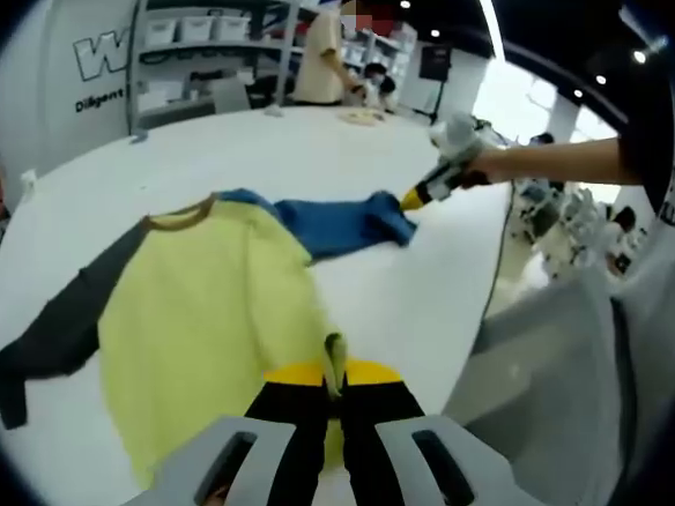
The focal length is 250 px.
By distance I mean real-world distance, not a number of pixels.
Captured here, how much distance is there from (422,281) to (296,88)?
60.86 inches

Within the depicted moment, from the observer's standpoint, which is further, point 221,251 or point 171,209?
point 171,209

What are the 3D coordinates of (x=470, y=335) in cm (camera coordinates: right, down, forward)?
(17.0, 10.5, 26.8)

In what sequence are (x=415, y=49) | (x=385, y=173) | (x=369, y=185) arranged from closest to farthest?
(x=369, y=185) → (x=385, y=173) → (x=415, y=49)

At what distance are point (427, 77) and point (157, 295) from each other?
2450mm

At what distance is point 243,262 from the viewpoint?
284 millimetres

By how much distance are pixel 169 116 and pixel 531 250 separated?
4.158 metres

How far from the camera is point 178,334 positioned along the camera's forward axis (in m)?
0.194

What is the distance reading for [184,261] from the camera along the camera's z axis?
0.264m

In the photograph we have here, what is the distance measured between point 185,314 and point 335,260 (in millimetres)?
198

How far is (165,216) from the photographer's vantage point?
12.31 inches

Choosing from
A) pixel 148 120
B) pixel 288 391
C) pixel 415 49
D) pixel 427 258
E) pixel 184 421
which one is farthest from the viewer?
pixel 415 49

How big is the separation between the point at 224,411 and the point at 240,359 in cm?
5.3

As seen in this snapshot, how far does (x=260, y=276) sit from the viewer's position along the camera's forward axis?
263 mm

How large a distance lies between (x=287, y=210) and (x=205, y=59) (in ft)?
9.095

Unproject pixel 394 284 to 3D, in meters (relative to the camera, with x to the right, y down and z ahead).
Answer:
(0.074, 0.041, 0.313)

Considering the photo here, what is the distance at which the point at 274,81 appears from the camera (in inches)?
84.56

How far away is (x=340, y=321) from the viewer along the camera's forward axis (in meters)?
0.256

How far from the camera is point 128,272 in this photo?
0.231 metres

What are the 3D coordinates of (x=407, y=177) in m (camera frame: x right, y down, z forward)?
(0.189, -0.203, 0.624)

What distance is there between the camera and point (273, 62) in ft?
7.771

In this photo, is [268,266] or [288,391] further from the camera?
[268,266]

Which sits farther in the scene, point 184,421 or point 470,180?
point 470,180
